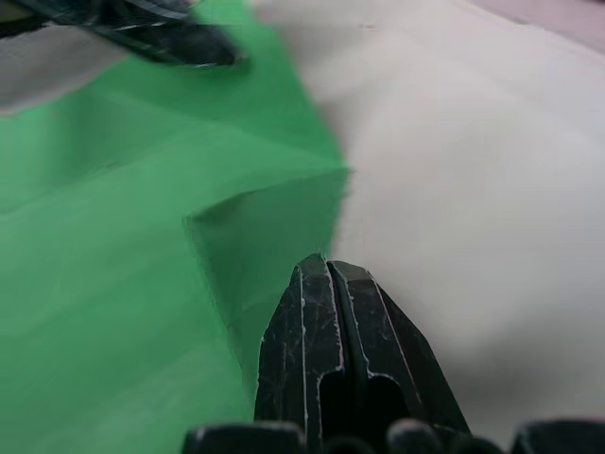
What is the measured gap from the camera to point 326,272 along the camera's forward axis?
0.259 ft

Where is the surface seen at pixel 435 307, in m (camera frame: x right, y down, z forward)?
(0.036, 0.023, 0.102)

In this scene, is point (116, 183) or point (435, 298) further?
point (116, 183)

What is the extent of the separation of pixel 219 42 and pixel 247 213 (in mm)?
56

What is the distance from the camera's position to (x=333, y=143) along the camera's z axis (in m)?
0.140

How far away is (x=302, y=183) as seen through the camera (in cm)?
12.9

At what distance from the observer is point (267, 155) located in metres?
0.138

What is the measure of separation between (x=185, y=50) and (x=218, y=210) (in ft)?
0.174

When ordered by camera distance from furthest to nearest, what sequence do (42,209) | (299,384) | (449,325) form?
(42,209), (449,325), (299,384)

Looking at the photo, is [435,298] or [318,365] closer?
[318,365]

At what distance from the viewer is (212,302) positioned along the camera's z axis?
0.334 feet

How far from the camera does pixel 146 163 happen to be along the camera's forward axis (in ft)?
0.464

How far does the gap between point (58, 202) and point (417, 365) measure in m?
0.136

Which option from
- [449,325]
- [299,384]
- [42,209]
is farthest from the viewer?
[42,209]

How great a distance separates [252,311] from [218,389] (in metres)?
0.020

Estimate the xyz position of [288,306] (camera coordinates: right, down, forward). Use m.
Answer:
(-0.003, 0.016, 0.073)

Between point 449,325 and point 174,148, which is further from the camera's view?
point 174,148

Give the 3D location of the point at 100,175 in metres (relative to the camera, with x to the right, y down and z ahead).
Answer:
(-0.077, -0.019, 0.141)

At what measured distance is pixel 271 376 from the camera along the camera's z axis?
61 millimetres

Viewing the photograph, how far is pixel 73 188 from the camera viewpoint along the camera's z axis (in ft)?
0.455

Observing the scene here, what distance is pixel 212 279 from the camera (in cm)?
10.6
